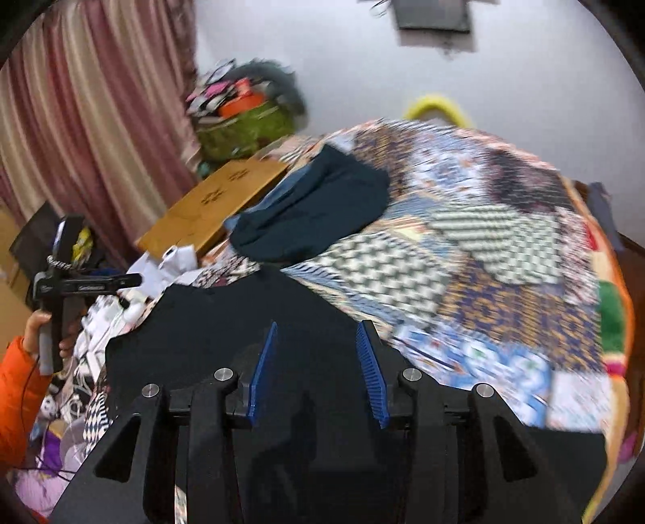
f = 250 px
i need the depth for pixel (465, 370)
=> About 8.7 inches
Nearer to camera: the pants at (242, 318), or pixel (171, 132)?
=> The pants at (242, 318)
Which is closer to where the photo was taken from, pixel (502, 222) or pixel (457, 170)?
=> Pixel (502, 222)
Depth reading at pixel (385, 148)?
=> About 23.8 inches
